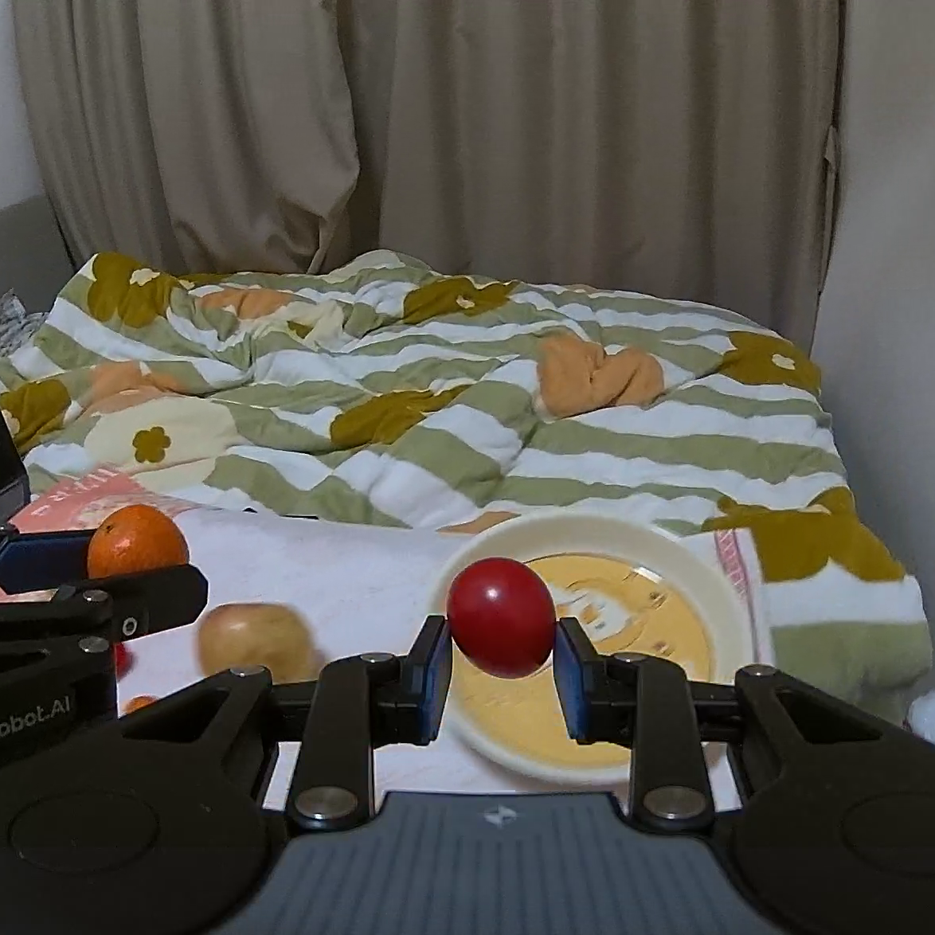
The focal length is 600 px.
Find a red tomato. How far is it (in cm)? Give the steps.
Location: (502, 616)
Edges: (486, 558), (517, 679)
Apparent size = sqrt((517 - 486)^2 + (679 - 558)^2) = 125 px
True size ≈ 3.0 cm
Distance from the camera = focal length * true size / apparent size = 600 * 3.0 / 125 = 14.4 cm
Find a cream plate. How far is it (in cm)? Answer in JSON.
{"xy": [725, 594], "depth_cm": 36.1}
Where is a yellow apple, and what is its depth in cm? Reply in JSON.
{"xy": [256, 638], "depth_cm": 29.8}
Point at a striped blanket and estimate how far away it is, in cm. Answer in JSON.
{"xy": [490, 431], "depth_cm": 82.0}
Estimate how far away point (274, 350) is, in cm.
102.3
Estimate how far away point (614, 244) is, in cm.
134.9
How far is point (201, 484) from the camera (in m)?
0.79
